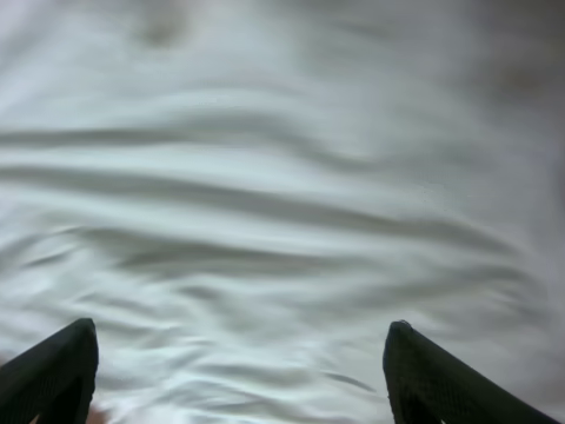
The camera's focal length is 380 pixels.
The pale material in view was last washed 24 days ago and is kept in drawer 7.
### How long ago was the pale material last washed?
24 days ago

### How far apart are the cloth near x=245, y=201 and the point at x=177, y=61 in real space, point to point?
7.3 cm

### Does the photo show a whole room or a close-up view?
a close-up view

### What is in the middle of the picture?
a wrinkled cloth

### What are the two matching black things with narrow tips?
They are the fingers of the gripper.

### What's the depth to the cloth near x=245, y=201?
19.1 cm

